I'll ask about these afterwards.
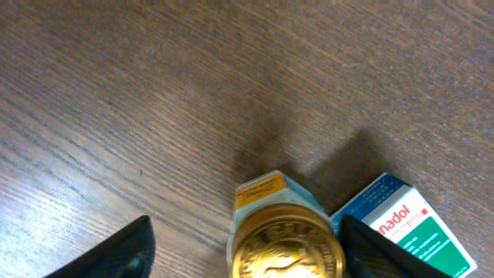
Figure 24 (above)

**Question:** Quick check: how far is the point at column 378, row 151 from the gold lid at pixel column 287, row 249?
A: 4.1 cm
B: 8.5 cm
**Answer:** B

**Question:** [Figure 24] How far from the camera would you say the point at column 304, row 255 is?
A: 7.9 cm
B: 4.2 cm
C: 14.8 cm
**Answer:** A

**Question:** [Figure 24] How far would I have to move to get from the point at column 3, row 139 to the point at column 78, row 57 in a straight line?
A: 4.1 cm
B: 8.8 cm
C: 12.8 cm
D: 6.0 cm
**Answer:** D

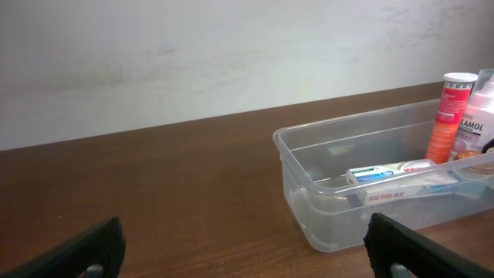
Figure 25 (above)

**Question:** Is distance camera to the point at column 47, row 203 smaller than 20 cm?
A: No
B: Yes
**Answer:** A

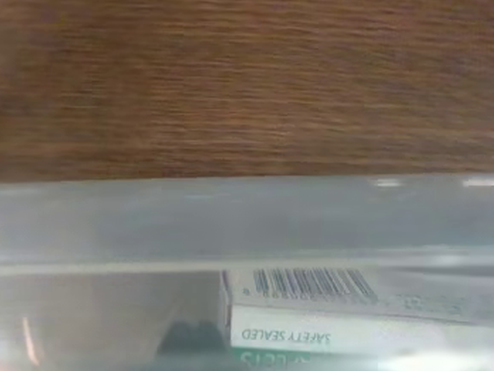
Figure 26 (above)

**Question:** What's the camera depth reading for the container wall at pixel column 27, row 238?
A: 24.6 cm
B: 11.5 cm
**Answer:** B

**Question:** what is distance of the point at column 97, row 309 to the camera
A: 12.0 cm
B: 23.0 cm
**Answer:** A

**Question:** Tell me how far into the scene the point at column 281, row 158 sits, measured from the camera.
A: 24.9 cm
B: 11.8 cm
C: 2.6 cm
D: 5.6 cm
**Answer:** B

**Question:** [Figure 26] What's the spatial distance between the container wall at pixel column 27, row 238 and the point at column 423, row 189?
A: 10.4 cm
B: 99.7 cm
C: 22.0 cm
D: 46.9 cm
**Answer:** A

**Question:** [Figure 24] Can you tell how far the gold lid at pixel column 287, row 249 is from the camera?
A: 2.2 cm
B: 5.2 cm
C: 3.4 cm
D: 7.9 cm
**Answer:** D

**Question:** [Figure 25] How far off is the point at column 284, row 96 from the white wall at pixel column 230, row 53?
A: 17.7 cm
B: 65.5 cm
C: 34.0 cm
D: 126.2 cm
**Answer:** A

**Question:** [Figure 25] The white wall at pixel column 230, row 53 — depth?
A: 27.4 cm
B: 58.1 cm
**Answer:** B

